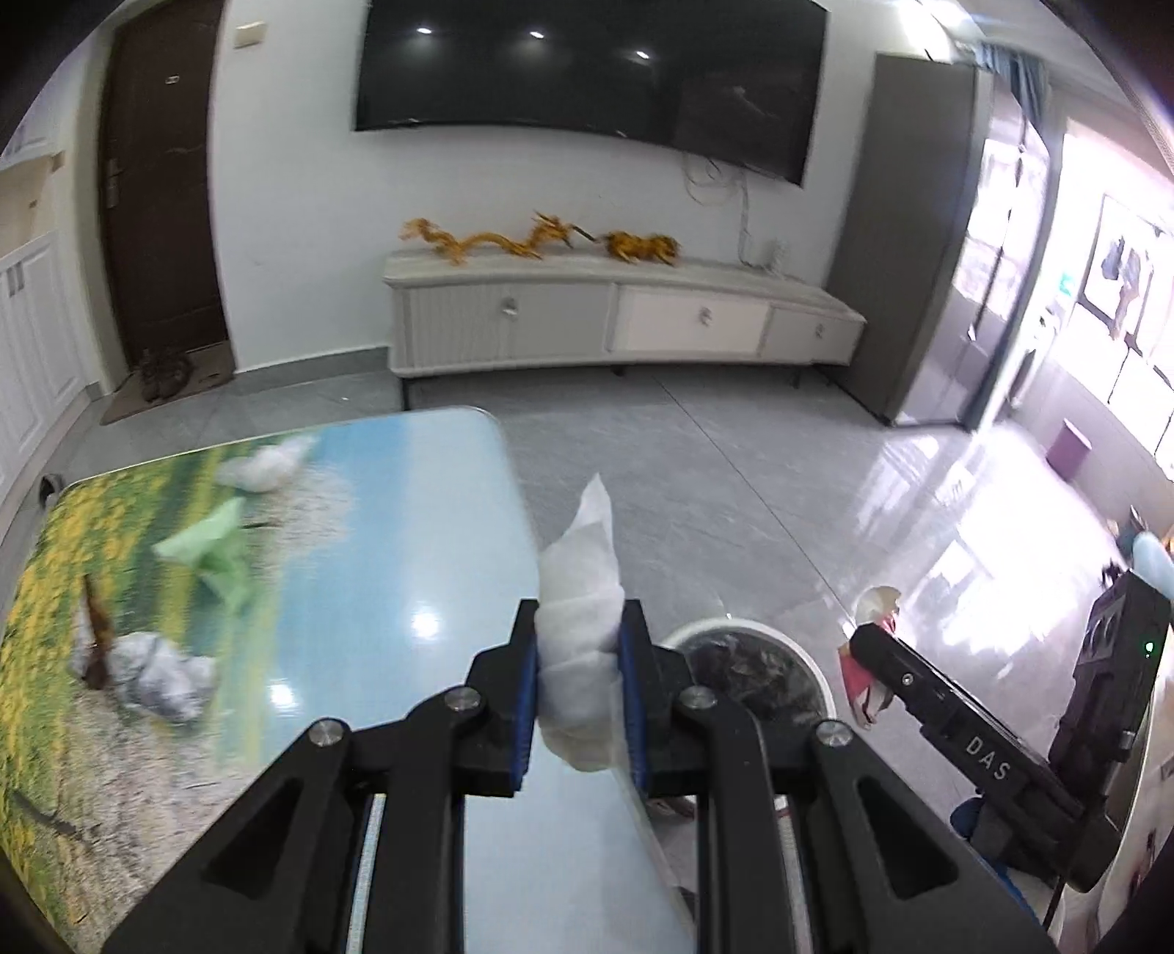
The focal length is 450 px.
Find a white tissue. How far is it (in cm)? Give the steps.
Location: (580, 594)
Edge pixels: (535, 619), (619, 624)
Size in the image = √((619 − 535)² + (624 − 619)²) = 84 px
Physical size ≈ 2.1 cm
Distance = focal length × physical size ÷ size in the image = 450 × 2.1 ÷ 84 = 11.2 cm
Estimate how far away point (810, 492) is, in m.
1.180
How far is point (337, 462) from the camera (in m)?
0.354
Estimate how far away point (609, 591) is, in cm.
11.4
